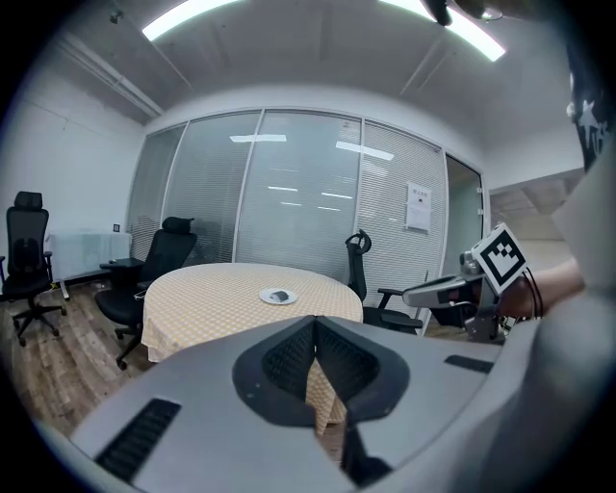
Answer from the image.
i need the depth for the surface at (x=294, y=227)
I need it in meters. Round it. -> 1.3 m.
The surface at (x=399, y=172) and the surface at (x=442, y=290): which of them is farther from the lens? -> The surface at (x=399, y=172).
At what distance from the camera does the surface at (x=295, y=163) appear? I need it in meters. Round it. -> 1.3 m.
